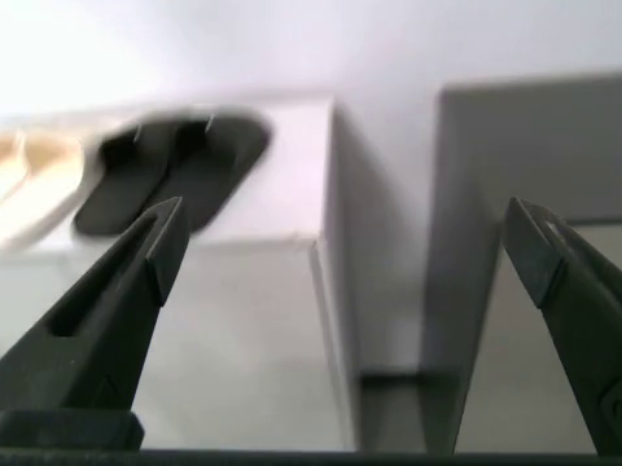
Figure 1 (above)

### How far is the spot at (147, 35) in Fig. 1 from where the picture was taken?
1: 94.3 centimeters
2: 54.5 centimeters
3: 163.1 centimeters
2: 54.5 centimeters

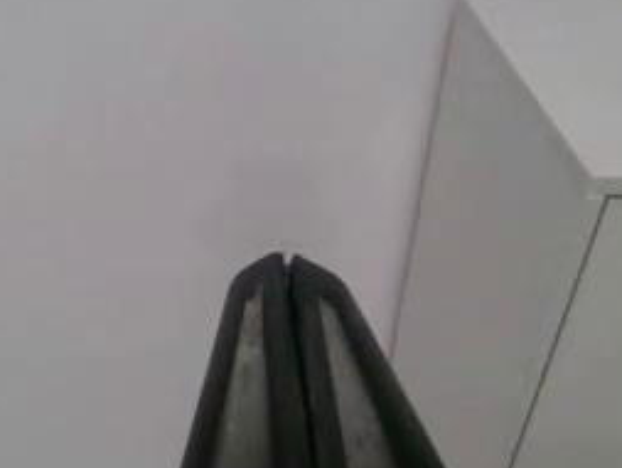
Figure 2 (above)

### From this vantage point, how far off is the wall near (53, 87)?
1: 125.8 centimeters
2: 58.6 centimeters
2: 58.6 centimeters

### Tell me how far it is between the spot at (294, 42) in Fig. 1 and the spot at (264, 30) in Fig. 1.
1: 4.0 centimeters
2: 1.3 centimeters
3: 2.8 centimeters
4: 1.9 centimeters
1: 4.0 centimeters

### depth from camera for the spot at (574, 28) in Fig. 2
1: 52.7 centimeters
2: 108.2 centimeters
1: 52.7 centimeters

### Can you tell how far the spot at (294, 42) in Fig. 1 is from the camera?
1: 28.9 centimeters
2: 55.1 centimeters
2: 55.1 centimeters

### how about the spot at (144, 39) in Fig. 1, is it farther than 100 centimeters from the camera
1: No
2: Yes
1: No

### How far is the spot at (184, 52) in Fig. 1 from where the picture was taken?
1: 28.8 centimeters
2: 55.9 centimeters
2: 55.9 centimeters

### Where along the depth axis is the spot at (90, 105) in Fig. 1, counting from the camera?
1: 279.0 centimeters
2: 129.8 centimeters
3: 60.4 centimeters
3: 60.4 centimeters

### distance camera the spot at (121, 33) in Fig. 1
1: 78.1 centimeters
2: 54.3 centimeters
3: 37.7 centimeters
2: 54.3 centimeters

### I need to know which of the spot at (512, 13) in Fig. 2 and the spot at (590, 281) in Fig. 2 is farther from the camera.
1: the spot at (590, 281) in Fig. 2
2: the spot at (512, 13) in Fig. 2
2: the spot at (512, 13) in Fig. 2

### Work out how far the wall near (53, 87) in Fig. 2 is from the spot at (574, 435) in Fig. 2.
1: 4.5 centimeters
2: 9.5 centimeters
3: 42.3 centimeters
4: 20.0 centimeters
3: 42.3 centimeters

